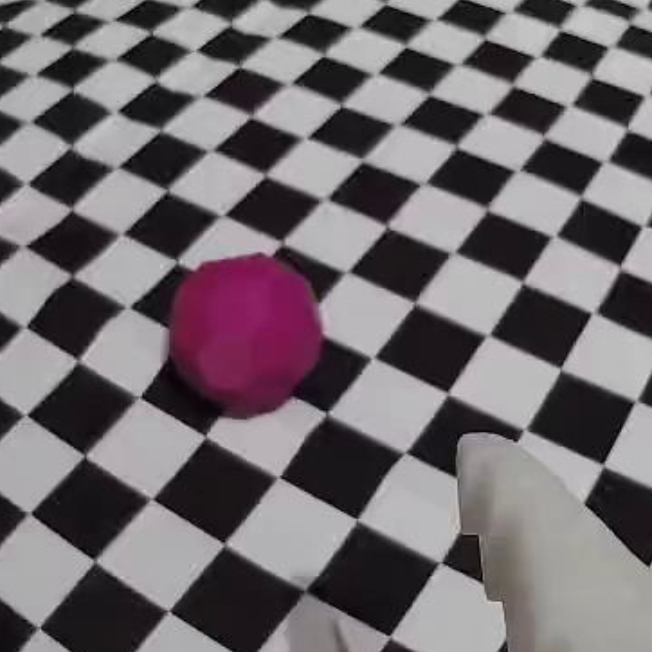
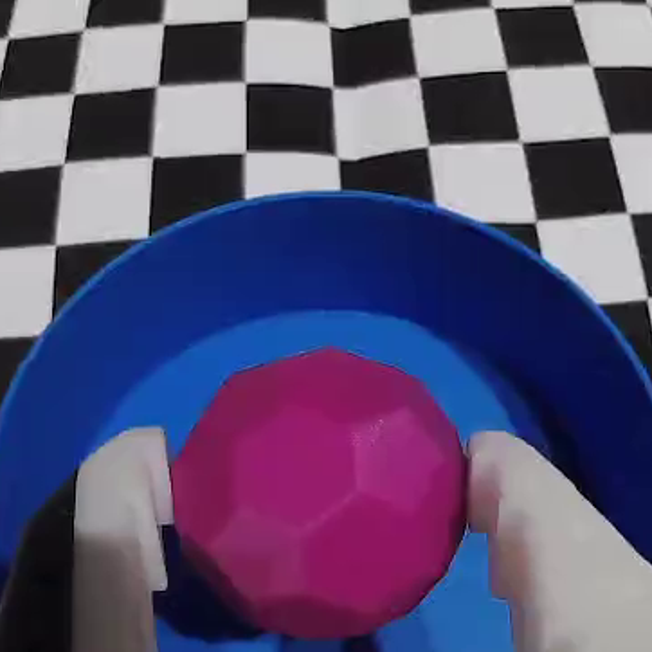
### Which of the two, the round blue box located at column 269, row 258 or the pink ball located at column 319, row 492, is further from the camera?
the round blue box

